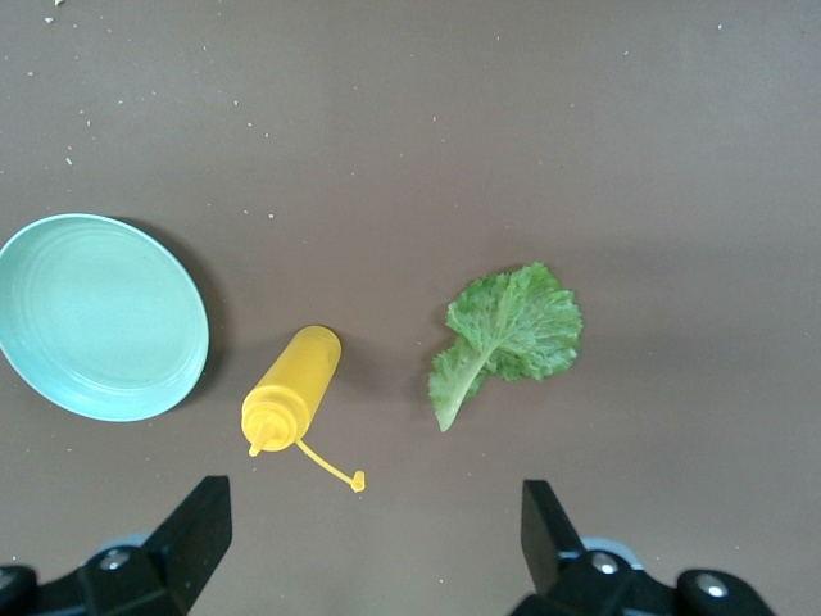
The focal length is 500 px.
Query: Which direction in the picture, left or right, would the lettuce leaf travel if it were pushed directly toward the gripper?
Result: left
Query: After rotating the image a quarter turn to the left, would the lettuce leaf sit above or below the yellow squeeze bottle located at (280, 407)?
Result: above
